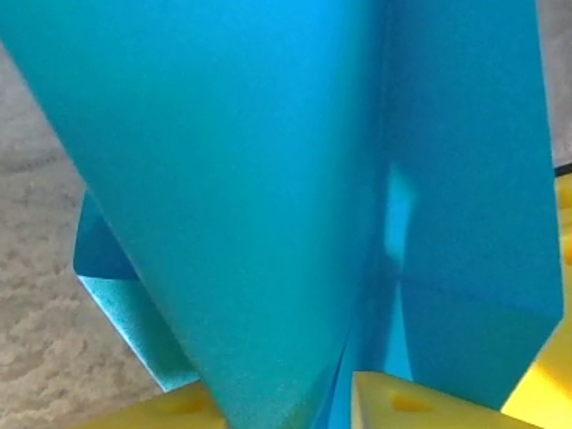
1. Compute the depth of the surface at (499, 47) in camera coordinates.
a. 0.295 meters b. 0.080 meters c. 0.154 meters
b
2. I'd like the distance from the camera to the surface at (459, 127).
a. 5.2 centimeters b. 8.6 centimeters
b
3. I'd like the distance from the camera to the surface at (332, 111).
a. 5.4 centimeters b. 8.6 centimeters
b
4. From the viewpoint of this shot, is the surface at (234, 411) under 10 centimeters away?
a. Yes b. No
a
